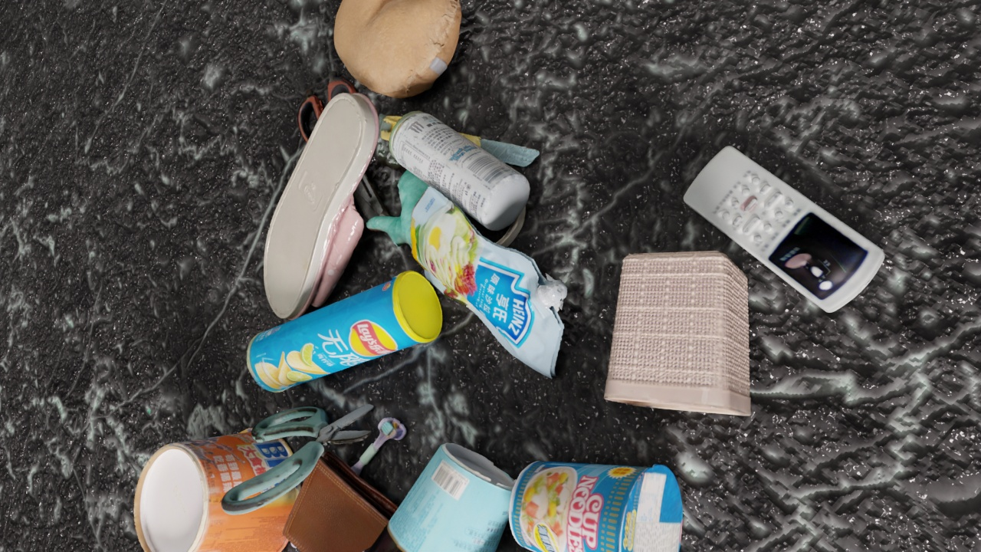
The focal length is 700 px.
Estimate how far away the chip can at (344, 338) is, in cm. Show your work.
Edge pixels: (247, 363), (439, 300)
True size across the line of sight: about 20.8 cm
Apparent size = sqrt((439 - 247)^2 + (363 - 300)^2) = 202 px
Distance from the camera = focal length * true size / apparent size = 700 * 20.8 / 202 = 72.1 cm
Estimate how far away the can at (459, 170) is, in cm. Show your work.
Edge pixels: (397, 121), (521, 213)
True size across the line of sight: about 14.6 cm
Apparent size = sqrt((521 - 397)^2 + (213 - 121)^2) = 154 px
Distance from the camera = focal length * true size / apparent size = 700 * 14.6 / 154 = 66.4 cm
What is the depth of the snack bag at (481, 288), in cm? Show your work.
Edge pixels: (412, 209), (561, 342)
True size across the line of sight: about 18.0 cm
Apparent size = sqrt((561 - 412)^2 + (342 - 209)^2) = 200 px
Distance from the camera = focal length * true size / apparent size = 700 * 18.0 / 200 = 63.0 cm
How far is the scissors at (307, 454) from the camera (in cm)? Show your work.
Edge pixels: (222, 509), (370, 405)
True size across the line of sight: about 18.3 cm
Apparent size = sqrt((370 - 222)^2 + (509 - 405)^2) = 181 px
Distance from the camera = focal length * true size / apparent size = 700 * 18.3 / 181 = 70.8 cm
